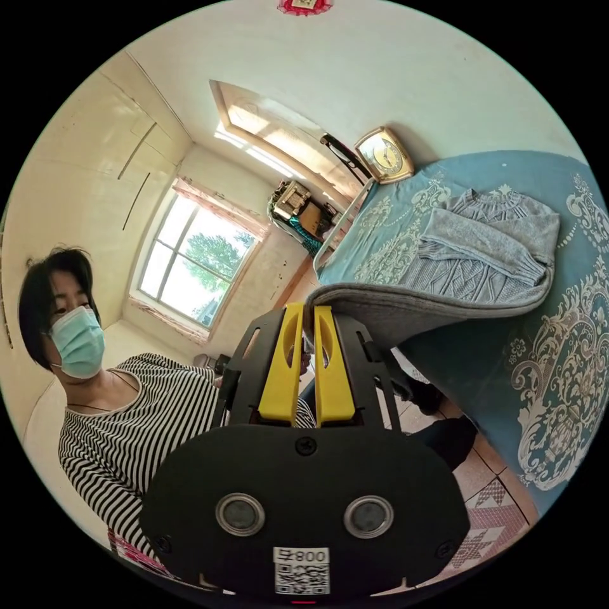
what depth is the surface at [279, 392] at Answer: 6.5 cm.
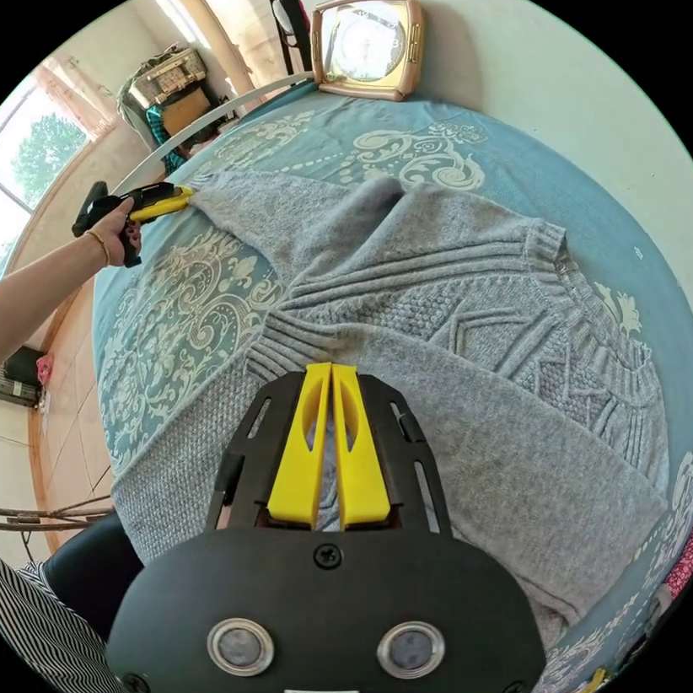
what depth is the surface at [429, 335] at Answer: 17.8 cm.
